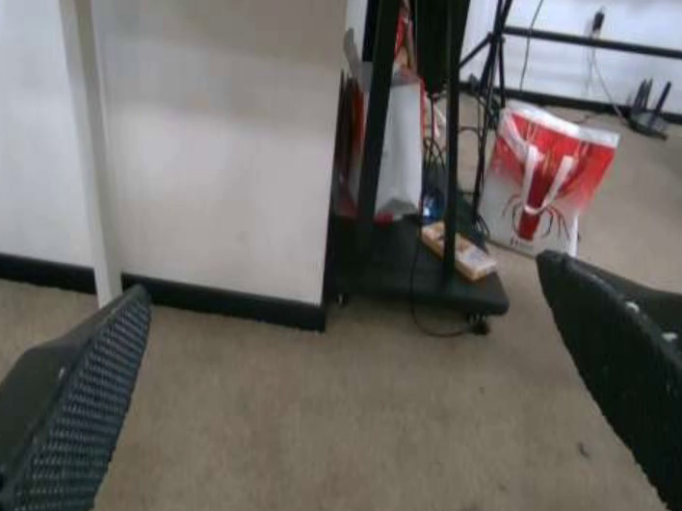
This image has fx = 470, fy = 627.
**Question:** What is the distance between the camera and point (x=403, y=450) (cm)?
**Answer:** 80.3 centimeters.

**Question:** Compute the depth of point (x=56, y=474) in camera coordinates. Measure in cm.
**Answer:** 7.4 centimeters.

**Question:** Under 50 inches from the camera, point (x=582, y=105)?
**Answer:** No.

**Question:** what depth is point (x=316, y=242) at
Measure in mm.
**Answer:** 933 millimeters.

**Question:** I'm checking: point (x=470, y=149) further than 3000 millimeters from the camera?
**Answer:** No.

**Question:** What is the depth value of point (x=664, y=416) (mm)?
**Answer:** 80 millimeters.

